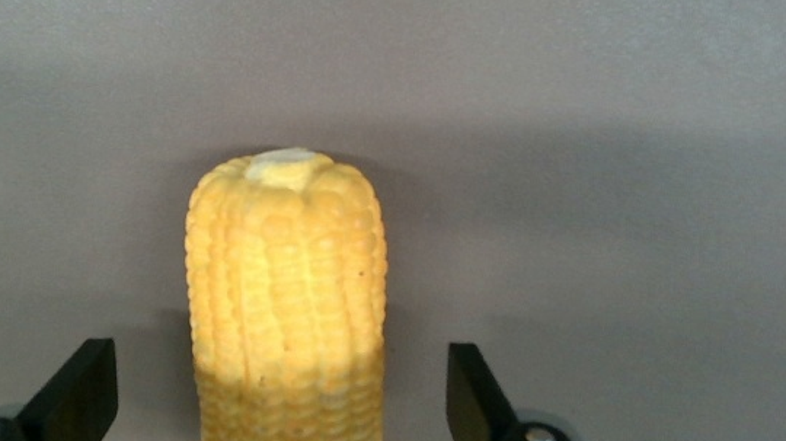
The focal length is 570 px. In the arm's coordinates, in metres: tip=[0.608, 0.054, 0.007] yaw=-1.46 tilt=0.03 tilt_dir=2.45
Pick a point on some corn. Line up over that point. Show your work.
Corn: at (287, 322)
Going straight down, the gripper lands at: (286, 355)
Offset right in the image ≈ 0.004 m
Offset up in the image ≈ 0.026 m
Image right, in the arm's axes = (cos(yaw), sin(yaw)) = (cos(-1.46), sin(-1.46)) = (0.111, -0.994)
Image up, in the arm's axes = (-sin(yaw), cos(yaw)) = (0.994, 0.111)
Move = offset right × image right + offset up × image up = 0.004 × (0.111, -0.994) + 0.026 × (0.994, 0.111) = (0.026, -0.001) m
Target = tip + move = (0.608, 0.054) + (0.026, -0.001) = (0.634, 0.053) m
Length of the move = √(0.026² + (-0.001)²) = 0.026 m
Already lined up (within 0.02 m)? 0.026 ≥ 0.02, so no
